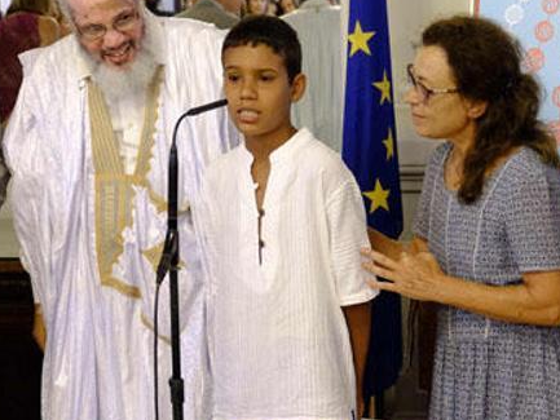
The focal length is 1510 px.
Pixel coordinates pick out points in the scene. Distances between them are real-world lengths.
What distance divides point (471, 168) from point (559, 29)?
0.77m

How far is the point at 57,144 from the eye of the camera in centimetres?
368

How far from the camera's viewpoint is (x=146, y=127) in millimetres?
3661

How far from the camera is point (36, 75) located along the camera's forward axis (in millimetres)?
3706

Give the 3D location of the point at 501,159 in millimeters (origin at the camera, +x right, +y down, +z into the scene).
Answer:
(453, -103, 3096)

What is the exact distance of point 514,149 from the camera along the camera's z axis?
122 inches

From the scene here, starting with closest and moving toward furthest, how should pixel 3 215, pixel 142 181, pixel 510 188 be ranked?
pixel 510 188 → pixel 142 181 → pixel 3 215

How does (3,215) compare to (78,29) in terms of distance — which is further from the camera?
(3,215)

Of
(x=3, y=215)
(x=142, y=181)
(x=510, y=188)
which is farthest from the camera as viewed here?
(x=3, y=215)

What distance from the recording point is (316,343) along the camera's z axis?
10.4 feet

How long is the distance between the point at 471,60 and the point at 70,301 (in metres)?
1.21

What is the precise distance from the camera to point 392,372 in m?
4.15

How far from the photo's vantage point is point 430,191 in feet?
10.7

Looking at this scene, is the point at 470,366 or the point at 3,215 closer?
the point at 470,366

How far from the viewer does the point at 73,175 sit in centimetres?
367

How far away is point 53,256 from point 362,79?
1.09 metres

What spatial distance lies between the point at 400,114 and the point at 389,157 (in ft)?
2.37

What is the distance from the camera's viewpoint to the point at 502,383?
10.2ft

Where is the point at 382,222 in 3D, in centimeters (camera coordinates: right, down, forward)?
(29, 4, 425)

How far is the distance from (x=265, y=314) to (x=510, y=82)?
707 mm

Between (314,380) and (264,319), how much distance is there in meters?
0.17

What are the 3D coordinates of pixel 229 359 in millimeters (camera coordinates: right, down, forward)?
(-109, 323, 3264)

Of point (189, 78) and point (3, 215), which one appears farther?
point (3, 215)
